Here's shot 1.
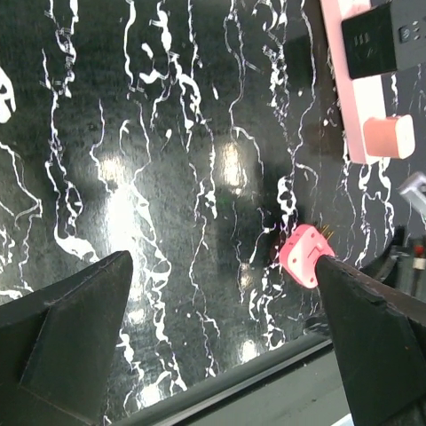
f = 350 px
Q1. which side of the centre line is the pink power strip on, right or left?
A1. right

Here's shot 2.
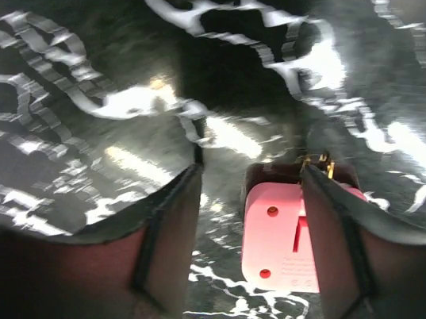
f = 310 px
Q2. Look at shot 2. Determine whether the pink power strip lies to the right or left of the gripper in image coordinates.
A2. right

